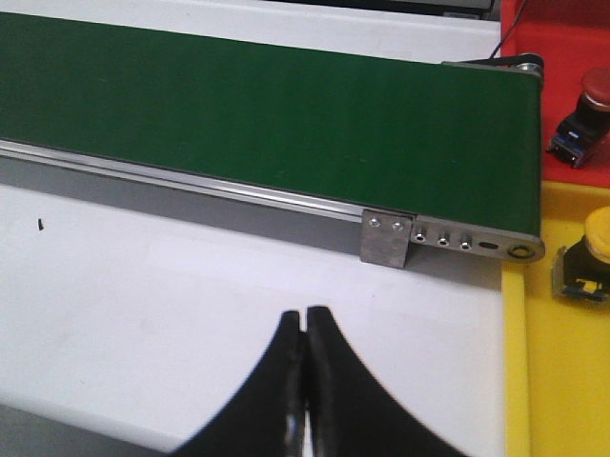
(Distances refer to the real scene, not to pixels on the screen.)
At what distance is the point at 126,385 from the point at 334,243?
18.2 centimetres

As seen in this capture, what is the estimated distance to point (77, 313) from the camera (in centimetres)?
35.9

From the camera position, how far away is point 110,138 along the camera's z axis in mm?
359

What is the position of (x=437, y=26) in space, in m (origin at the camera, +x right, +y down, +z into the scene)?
(0.148, -0.209, 0.516)

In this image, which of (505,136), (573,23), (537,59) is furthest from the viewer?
(573,23)

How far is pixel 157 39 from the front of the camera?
0.423 m

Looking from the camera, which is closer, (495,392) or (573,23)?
(495,392)

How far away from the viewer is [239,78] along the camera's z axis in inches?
15.15

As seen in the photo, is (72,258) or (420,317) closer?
(420,317)

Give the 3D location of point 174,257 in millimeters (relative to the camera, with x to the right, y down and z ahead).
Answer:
(-103, 32, 380)

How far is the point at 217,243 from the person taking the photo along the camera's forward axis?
1.261ft

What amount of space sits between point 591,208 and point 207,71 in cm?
32.1

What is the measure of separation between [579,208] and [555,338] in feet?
0.345

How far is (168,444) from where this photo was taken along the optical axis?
305mm

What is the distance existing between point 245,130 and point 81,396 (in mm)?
219

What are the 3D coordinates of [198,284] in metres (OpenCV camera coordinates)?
(-0.080, 0.052, 0.365)

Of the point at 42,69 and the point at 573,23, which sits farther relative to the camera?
the point at 573,23

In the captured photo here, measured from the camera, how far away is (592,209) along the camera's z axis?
14.09 inches

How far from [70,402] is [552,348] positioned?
32.8cm

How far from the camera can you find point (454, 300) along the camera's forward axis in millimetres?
342

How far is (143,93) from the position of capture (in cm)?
38.4

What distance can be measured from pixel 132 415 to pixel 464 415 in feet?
0.708

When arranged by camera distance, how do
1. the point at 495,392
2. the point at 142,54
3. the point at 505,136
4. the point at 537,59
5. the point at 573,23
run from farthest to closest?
the point at 573,23 > the point at 142,54 > the point at 537,59 > the point at 505,136 > the point at 495,392
